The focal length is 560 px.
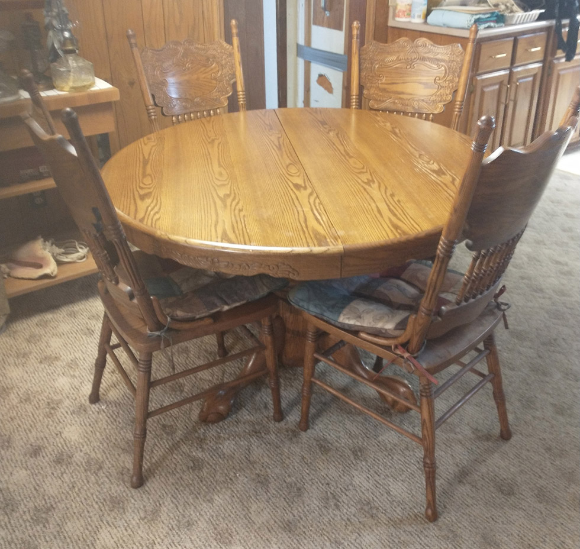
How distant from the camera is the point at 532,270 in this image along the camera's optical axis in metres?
2.55

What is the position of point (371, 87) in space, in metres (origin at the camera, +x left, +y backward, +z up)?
(-0.34, -2.29, 0.77)

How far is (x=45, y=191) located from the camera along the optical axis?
8.58ft

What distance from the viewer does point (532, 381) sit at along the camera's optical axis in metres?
1.90

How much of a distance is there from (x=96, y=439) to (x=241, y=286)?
2.20 ft

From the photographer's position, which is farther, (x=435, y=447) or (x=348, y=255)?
(x=435, y=447)

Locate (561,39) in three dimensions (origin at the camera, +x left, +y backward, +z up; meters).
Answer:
(-1.60, -3.28, 1.39)

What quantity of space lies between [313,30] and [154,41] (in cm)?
132

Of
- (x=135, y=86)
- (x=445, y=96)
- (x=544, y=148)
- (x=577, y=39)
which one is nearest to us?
(x=544, y=148)

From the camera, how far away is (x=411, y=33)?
124 inches

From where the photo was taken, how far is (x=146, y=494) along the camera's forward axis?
152 centimetres

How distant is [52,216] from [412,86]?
175cm

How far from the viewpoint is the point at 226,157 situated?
171cm

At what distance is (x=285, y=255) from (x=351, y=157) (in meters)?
0.59

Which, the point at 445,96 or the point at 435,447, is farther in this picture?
the point at 445,96

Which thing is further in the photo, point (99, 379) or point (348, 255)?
point (99, 379)

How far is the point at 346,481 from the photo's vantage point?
1555 millimetres

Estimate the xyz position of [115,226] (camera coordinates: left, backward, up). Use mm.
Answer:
(373, -1189, 102)

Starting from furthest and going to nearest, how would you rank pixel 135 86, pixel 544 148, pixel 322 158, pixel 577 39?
1. pixel 577 39
2. pixel 135 86
3. pixel 322 158
4. pixel 544 148

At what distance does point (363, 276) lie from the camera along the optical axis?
1.61 metres

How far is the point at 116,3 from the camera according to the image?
2508 mm

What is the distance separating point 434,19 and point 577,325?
181cm

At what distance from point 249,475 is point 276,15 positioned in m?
3.00
